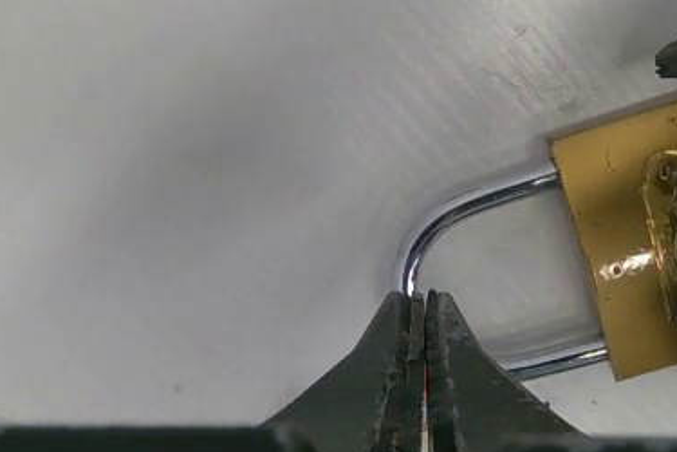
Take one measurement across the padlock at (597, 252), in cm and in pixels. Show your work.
Actual size ≈ 6.4 cm
Edge pixels: (563, 135), (633, 375)
Size in the image = √((633 − 563)² + (375 − 135)²) = 250 px
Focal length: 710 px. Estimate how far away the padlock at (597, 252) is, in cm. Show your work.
Distance = focal length × actual size ÷ size in the image = 710 × 6.4 ÷ 250 = 18.2 cm
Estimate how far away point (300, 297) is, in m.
0.192
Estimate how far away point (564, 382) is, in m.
0.198
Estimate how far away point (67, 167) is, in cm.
18.4
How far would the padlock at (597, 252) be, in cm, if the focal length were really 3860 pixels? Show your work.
Distance = focal length × actual size ÷ size in the image = 3860 × 6.4 ÷ 250 = 98.8 cm
